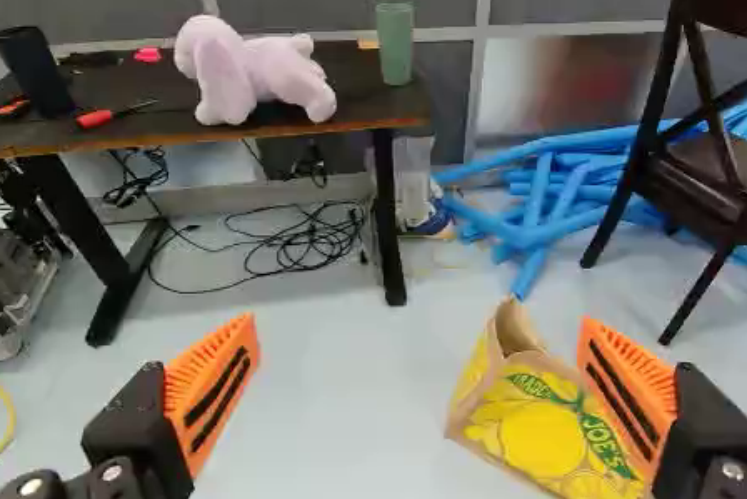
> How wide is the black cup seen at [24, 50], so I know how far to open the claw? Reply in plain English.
Roughly 0.077 m.
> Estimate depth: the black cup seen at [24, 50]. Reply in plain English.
Roughly 0.761 m.
